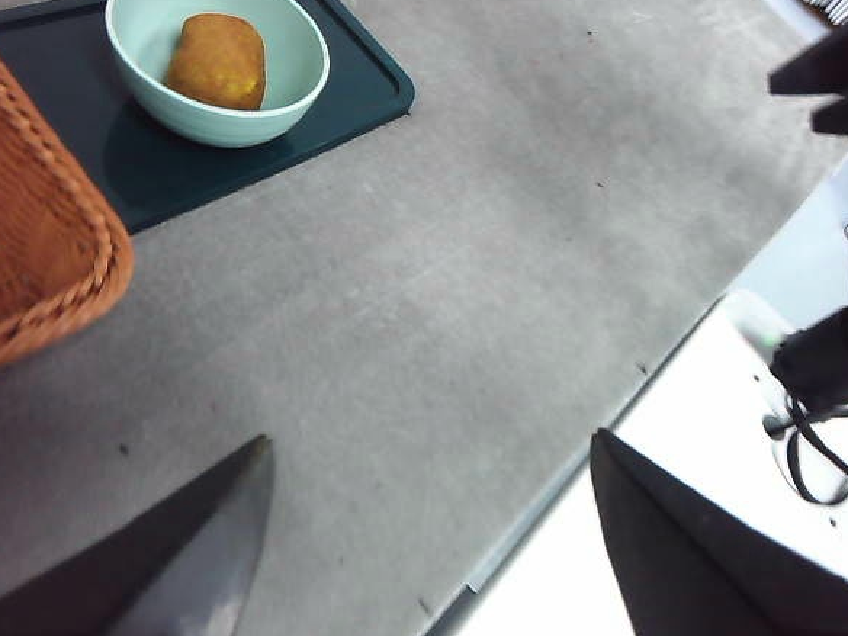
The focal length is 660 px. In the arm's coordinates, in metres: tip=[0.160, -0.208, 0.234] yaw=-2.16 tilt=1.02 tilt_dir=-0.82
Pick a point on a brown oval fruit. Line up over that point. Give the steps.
Brown oval fruit: at (218, 58)
Where the gripper would land: (265, 630)
Error right in the picture ≈ -0.077 m
Error up in the picture ≈ 0.278 m
Picture right, in the arm's axes = (cos(yaw), sin(yaw)) = (cos(-2.16), sin(-2.16)) = (-0.556, -0.831)
Picture up, in the arm's axes = (-sin(yaw), cos(yaw)) = (0.831, -0.556)
Move = error right · picture right + error up · picture up = -0.077 · (-0.556, -0.831) + 0.278 · (0.831, -0.556) = (0.274, -0.091) m
New position = tip + move = (0.160, -0.208) + (0.274, -0.091) = (0.434, -0.299) m
Length of the move = √(0.274² + (-0.091)²) = 0.289 m
Already lined up (within 0.02 m)? 0.289 ≥ 0.02, so no
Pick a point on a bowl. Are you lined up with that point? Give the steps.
Bowl: at (151, 2)
Where the gripper would land: (265, 630)
Error right in the picture ≈ -0.122 m
Error up in the picture ≈ 0.318 m
Picture right, in the arm's axes = (cos(yaw), sin(yaw)) = (cos(-2.16), sin(-2.16)) = (-0.556, -0.831)
Picture up, in the arm's axes = (-sin(yaw), cos(yaw)) = (0.831, -0.556)
Move = error right · picture right + error up · picture up = -0.122 · (-0.556, -0.831) + 0.318 · (0.831, -0.556) = (0.332, -0.075) m
New position = tip + move = (0.160, -0.208) + (0.332, -0.075) = (0.492, -0.283) m
Length of the move = √(0.332² + (-0.075)²) = 0.340 m
Lined up (within 0.02 m)? 0.340 ≥ 0.02, so no
